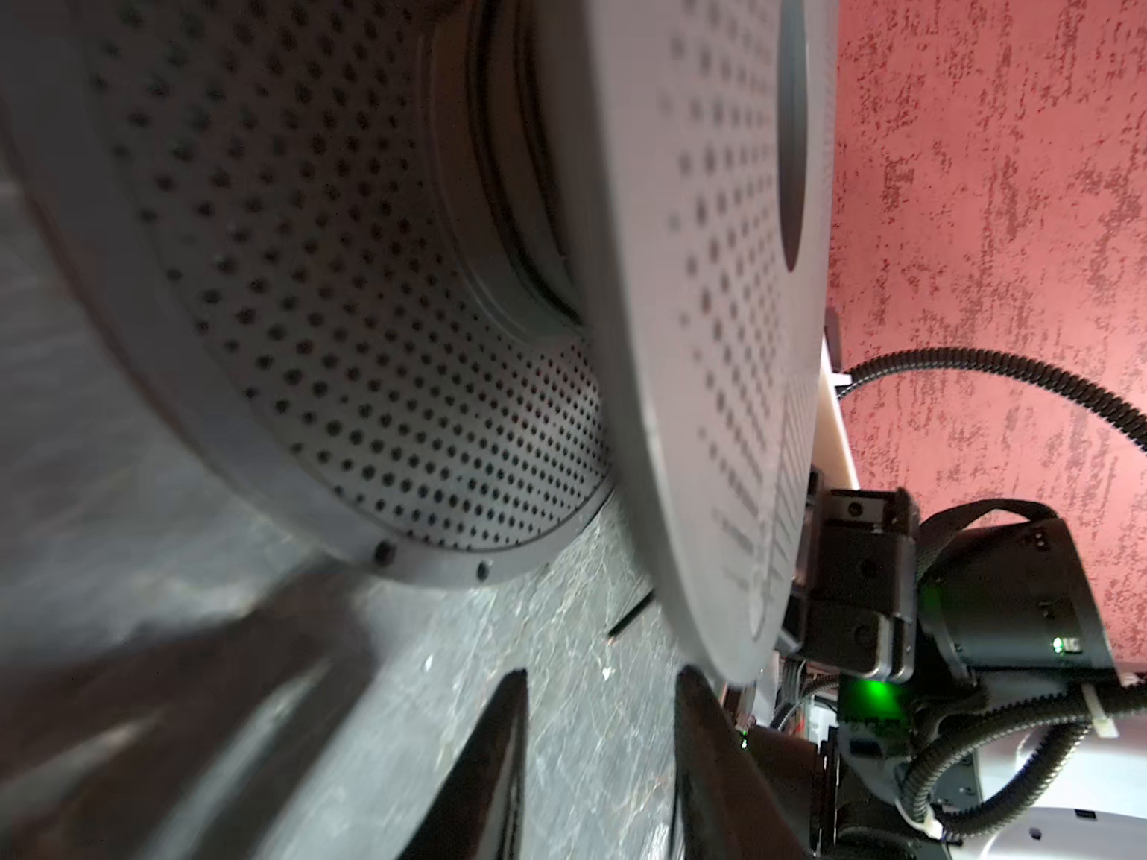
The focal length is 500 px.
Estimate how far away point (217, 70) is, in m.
0.07
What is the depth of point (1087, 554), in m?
0.51
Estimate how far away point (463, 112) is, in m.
0.10
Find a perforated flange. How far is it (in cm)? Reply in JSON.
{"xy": [208, 103], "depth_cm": 6.6}
